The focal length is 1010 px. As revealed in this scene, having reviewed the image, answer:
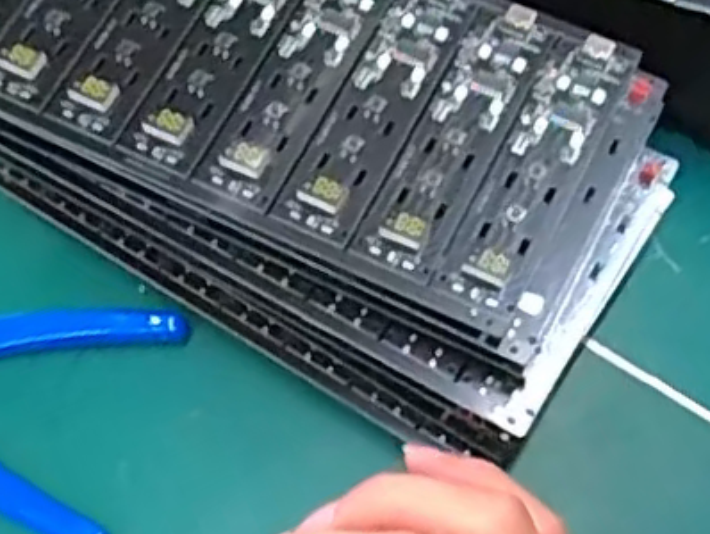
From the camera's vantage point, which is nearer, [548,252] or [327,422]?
[548,252]

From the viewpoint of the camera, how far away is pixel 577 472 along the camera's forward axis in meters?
0.309

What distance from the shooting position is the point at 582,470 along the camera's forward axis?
0.309m

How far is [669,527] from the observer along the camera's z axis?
300 millimetres

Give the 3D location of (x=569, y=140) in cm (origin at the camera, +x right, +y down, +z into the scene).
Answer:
(6.1, -3.5, 29.5)

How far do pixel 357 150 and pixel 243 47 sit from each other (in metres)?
0.049

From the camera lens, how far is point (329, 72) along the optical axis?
0.308 meters

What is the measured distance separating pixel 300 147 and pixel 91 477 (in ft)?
0.410

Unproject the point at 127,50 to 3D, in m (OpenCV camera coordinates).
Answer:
(-0.068, -0.064, 0.311)

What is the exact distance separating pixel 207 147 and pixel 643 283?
15.3 cm

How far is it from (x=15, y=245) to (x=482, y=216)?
169mm

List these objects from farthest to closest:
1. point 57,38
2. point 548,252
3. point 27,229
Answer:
point 27,229 → point 57,38 → point 548,252

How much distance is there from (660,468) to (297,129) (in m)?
0.152

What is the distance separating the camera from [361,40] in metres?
0.313

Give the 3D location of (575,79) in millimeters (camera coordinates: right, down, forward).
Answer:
(64, -53, 305)

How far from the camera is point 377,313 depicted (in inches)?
11.50

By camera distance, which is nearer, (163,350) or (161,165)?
(161,165)

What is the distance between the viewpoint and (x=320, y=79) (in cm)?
30.6

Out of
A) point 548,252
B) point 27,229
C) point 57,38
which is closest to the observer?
point 548,252

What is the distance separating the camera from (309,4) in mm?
318

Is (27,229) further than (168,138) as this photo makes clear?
Yes

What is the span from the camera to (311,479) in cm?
31.6

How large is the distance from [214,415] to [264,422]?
17 millimetres
